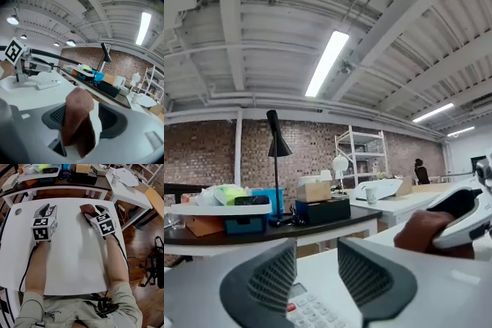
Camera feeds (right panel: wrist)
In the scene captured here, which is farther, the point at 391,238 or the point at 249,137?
the point at 249,137

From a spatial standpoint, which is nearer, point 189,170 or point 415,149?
point 189,170

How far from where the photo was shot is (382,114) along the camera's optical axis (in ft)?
10.972

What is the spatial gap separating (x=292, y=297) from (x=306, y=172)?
2611mm

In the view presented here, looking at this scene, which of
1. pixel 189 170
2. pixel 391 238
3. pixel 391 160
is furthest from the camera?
pixel 391 160

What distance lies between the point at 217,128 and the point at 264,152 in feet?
3.624

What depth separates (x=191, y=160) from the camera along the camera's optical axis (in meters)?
1.798

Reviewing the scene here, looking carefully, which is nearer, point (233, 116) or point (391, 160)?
point (233, 116)

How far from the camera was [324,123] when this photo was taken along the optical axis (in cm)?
308.5

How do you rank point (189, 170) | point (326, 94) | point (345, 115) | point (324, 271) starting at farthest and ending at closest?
1. point (345, 115)
2. point (326, 94)
3. point (189, 170)
4. point (324, 271)

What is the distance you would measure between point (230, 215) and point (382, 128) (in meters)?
4.226

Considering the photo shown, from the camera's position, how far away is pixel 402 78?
8.216 feet

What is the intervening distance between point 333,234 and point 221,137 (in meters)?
2.757

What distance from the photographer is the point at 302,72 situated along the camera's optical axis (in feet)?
7.223

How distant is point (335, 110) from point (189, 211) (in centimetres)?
312.7

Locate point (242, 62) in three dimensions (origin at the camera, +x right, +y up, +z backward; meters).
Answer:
(-1.264, 1.606, -1.550)

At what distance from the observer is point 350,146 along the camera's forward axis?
10.534 feet

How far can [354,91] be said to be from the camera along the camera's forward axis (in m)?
2.911

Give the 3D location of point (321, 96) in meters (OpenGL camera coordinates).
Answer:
(-0.128, 1.537, -2.896)

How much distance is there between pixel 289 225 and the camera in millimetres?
487

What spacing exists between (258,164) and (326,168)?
4.676ft

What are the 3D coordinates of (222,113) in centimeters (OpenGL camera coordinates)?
(-207.5, 106.6, -214.5)

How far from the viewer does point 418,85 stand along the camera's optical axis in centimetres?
251.2
